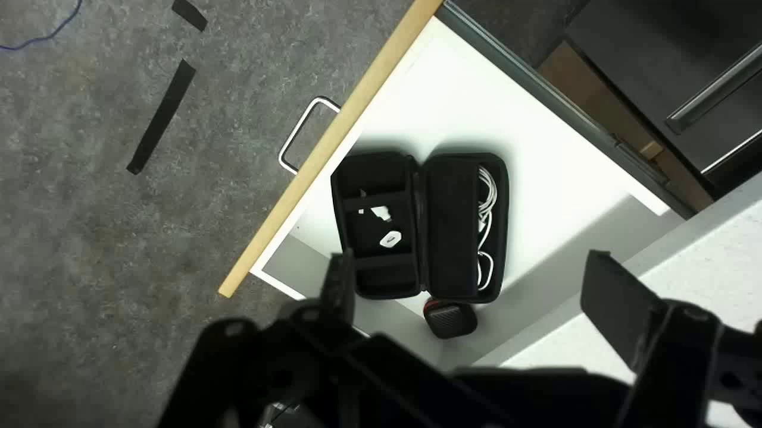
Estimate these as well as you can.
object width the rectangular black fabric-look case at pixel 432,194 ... 22.3 centimeters
